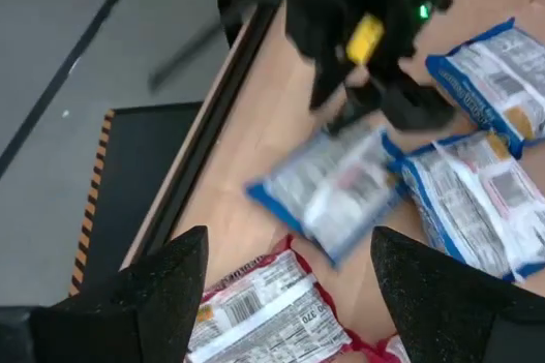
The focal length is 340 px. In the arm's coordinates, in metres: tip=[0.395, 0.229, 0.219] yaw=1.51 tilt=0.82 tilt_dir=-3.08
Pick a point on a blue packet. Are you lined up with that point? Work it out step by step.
Blue packet: pixel (331, 192)
Spot straight below the gripper: (300, 304)
Error right in the picture ≈ 0.035 m
Error up in the picture ≈ 0.101 m
Picture right, in the arm's axes = (cos(yaw), sin(yaw)) = (cos(1.51), sin(1.51)) = (0.061, 0.998)
Picture up, in the arm's axes = (-sin(yaw), cos(yaw)) = (-0.998, 0.061)
Move = error right · picture right + error up · picture up = 0.035 · (0.061, 0.998) + 0.101 · (-0.998, 0.061) = (-0.099, 0.041) m
Goal = tip + move = (0.395, 0.229) + (-0.099, 0.041) = (0.296, 0.270) m
Distance to move = √((-0.099)² + 0.041²) = 0.107 m
Lined up (within 0.02 m)? 0.107 ≥ 0.02, so no
